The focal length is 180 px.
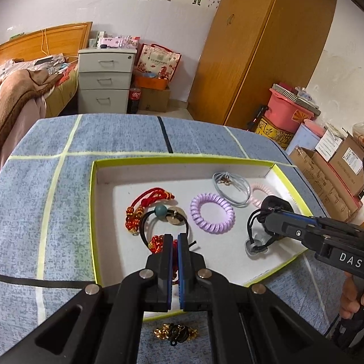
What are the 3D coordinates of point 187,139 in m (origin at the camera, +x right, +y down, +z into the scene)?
(0.009, -0.074, 0.298)

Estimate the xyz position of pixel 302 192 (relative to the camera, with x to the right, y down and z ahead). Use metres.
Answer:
(0.253, 0.016, 0.303)

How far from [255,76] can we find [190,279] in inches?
44.45

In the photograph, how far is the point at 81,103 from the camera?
103.1 cm

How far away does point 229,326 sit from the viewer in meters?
0.044

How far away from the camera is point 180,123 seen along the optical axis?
1.096 ft

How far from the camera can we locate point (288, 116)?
86.8 centimetres

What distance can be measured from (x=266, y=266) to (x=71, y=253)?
0.653 feet

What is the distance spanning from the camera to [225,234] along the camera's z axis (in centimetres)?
18.1

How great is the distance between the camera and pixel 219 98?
3.641 feet

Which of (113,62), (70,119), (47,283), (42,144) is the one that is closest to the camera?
(47,283)

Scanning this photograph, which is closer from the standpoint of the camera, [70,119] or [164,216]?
[164,216]

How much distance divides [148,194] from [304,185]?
344 millimetres

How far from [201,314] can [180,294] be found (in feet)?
0.263

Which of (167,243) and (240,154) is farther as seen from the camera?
(240,154)

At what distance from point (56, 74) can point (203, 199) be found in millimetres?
1235

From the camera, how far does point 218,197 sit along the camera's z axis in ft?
0.682

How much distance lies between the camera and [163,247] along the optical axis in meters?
0.098

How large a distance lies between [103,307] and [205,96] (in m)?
1.469

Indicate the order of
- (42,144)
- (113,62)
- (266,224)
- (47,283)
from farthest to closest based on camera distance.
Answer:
(113,62)
(42,144)
(266,224)
(47,283)

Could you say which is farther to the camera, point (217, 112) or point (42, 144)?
point (217, 112)

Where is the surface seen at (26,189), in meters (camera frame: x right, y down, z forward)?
(-0.181, 0.005, 0.144)

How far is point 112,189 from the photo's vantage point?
0.182 m
